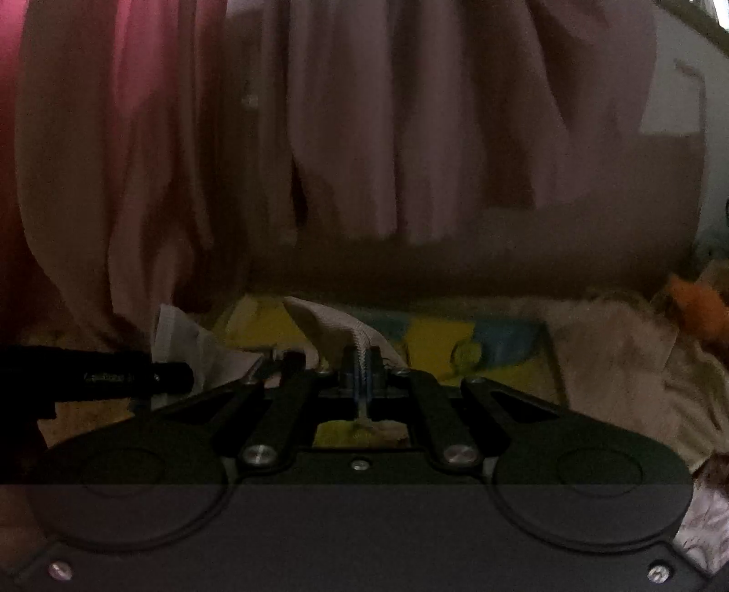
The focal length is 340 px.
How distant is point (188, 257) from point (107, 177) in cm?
13.9

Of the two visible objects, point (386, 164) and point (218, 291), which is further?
point (218, 291)

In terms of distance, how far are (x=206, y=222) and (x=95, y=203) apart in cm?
13.5

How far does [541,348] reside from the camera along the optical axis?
29.5 cm

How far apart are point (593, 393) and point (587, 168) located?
0.19 meters

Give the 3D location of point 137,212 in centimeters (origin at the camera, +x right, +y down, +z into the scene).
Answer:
(-24.7, -10.0, 28.9)

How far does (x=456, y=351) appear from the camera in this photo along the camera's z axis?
0.30m

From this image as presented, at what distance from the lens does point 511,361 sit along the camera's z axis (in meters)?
0.29

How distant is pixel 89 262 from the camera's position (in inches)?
9.97

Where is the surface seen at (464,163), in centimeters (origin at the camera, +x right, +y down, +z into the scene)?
(6.9, -10.6, 23.0)

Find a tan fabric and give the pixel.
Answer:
(615, 346)

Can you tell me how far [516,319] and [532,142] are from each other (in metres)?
0.16

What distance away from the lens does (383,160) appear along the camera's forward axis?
0.708 ft

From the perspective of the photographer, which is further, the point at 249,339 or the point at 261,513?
the point at 249,339

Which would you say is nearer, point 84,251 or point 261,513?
point 261,513

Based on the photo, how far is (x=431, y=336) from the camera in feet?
1.02

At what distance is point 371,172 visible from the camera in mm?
217

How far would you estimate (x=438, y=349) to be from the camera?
0.996 ft
